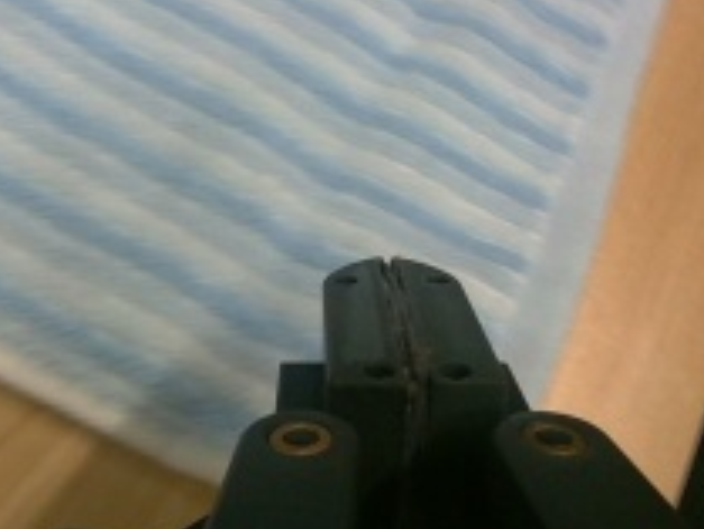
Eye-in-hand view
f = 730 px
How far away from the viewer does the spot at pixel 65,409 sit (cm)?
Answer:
Roughly 13.3 cm.
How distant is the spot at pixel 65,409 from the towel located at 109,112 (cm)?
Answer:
Roughly 6.5 cm.
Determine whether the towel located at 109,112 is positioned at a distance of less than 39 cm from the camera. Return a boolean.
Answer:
True
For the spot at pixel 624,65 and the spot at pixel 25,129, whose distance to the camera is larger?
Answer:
The spot at pixel 624,65.
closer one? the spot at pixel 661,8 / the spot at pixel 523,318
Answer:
The spot at pixel 523,318.
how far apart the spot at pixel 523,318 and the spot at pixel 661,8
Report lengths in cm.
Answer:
Roughly 11.4 cm.
